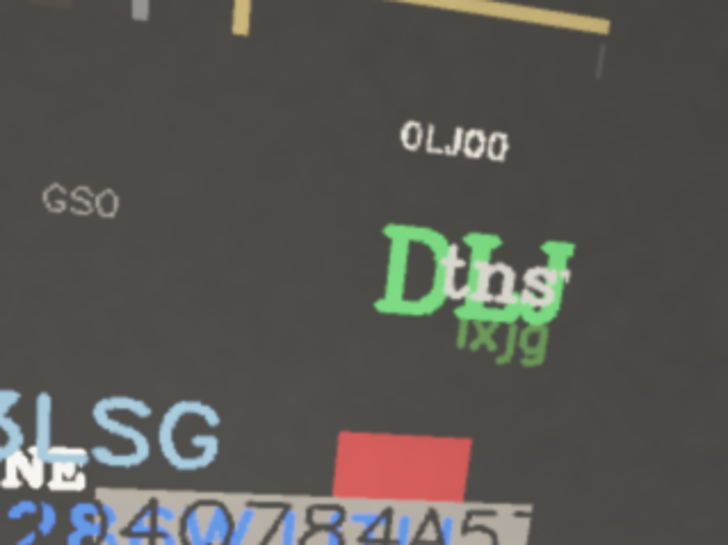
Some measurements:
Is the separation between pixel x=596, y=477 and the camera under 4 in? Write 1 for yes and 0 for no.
0
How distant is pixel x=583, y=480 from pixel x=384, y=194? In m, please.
0.069 m.
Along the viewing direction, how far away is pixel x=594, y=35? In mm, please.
171 mm.
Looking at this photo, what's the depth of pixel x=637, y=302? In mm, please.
185 mm.
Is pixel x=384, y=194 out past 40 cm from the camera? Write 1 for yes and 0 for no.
0
